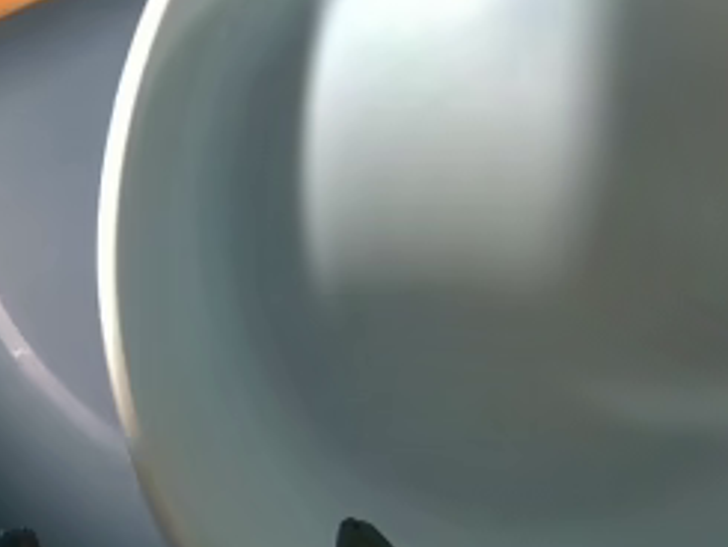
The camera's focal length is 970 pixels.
I want to know how far the spot at <40, 197> is from the camera.
Answer: 13.2 cm
Estimate how far the spot at <40, 197> lies from the spot at <423, 46> in the physical scene.
Answer: 5.8 cm
How long would a straight line from the spot at <248, 81> to the spot at <90, 16> be?
Answer: 2.7 cm
closest to cam between the spot at <613, 138> and the spot at <248, 81>?
Answer: The spot at <248, 81>
Can you tell how far the spot at <423, 46> is from the camera?
Answer: 13.9 cm
How far would I have to move to get from the spot at <245, 355> to the spot at <673, 81> in a straight line?
Answer: 7.2 cm
Quick one: depth of the spot at <245, 355>?
Answer: 12.4 cm
